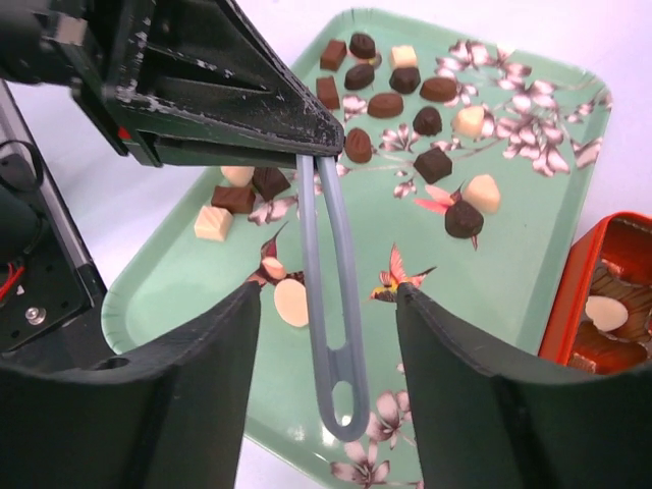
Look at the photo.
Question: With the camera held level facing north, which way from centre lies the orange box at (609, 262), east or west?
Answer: East.

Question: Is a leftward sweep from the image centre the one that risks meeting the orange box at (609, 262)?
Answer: No.

